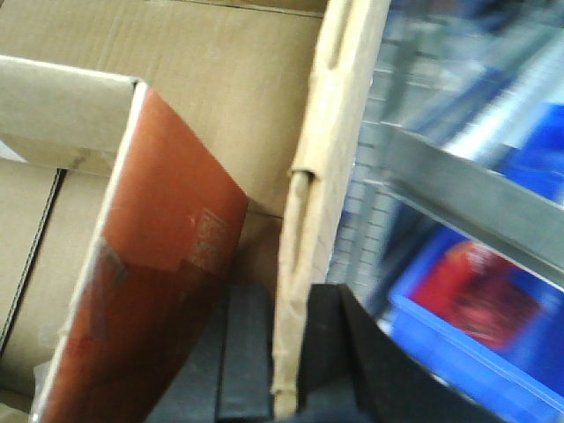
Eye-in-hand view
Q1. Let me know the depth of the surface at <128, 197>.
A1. 13.5cm

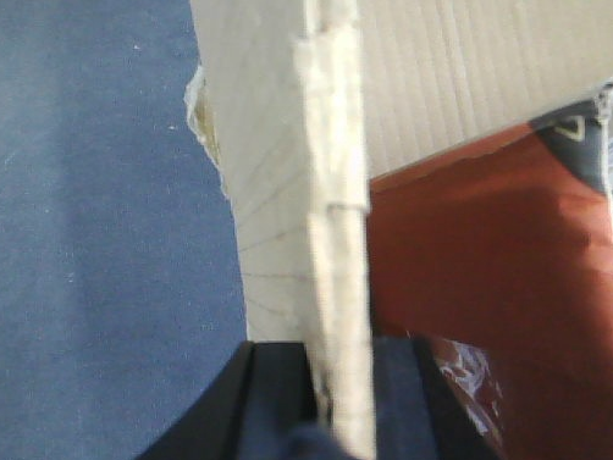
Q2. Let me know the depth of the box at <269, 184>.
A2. 11.8cm

